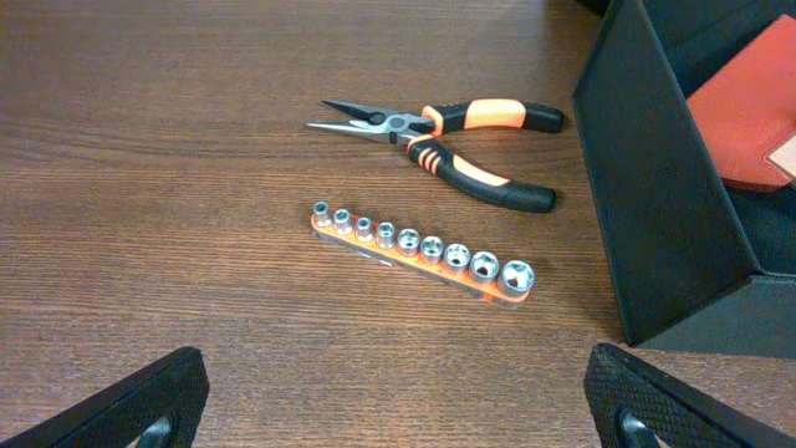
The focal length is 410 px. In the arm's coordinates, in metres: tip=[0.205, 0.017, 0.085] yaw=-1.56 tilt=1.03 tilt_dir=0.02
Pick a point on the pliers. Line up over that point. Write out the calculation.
Pliers: at (382, 125)
Where the gripper would land: (400, 423)
Offset right in the image ≈ -0.012 m
Offset up in the image ≈ 0.174 m
Image right, in the arm's axes = (cos(yaw), sin(yaw)) = (cos(-1.56), sin(-1.56)) = (0.011, -1.000)
Image up, in the arm's axes = (-sin(yaw), cos(yaw)) = (1.000, 0.011)
Move = offset right · image right + offset up · image up = -0.012 · (0.011, -1.000) + 0.174 · (1.000, 0.011) = (0.174, 0.014) m
New position = tip + move = (0.205, 0.017) + (0.174, 0.014) = (0.379, 0.031) m
Distance to move = √(0.174² + 0.014²) = 0.175 m
Lined up to begin with (within 0.02 m)? 0.175 ≥ 0.02, so no
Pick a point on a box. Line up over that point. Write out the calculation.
Box: at (700, 238)
Where the gripper would land: (400, 423)
Offset right in the image ≈ 0.108 m
Offset up in the image ≈ 0.051 m
Image right, in the arm's axes = (cos(yaw), sin(yaw)) = (cos(-1.56), sin(-1.56)) = (0.011, -1.000)
Image up, in the arm's axes = (-sin(yaw), cos(yaw)) = (1.000, 0.011)
Move = offset right · image right + offset up · image up = 0.108 · (0.011, -1.000) + 0.051 · (1.000, 0.011) = (0.052, -0.107) m
New position = tip + move = (0.205, 0.017) + (0.052, -0.107) = (0.257, -0.090) m
Distance to move = √(0.052² + (-0.107)²) = 0.119 m
Lined up to begin with (within 0.02 m)? 0.119 ≥ 0.02, so no
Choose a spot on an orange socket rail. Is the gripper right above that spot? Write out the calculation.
Orange socket rail: at (366, 248)
Where the gripper would land: (400, 423)
Offset right in the image ≈ -0.018 m
Offset up in the image ≈ 0.084 m
Image right, in the arm's axes = (cos(yaw), sin(yaw)) = (cos(-1.56), sin(-1.56)) = (0.011, -1.000)
Image up, in the arm's axes = (-sin(yaw), cos(yaw)) = (1.000, 0.011)
Move = offset right · image right + offset up · image up = -0.018 · (0.011, -1.000) + 0.084 · (1.000, 0.011) = (0.084, 0.019) m
New position = tip + move = (0.205, 0.017) + (0.084, 0.019) = (0.289, 0.036) m
Distance to move = √(0.084² + 0.019²) = 0.086 m
Lined up (within 0.02 m)? 0.086 ≥ 0.02, so no
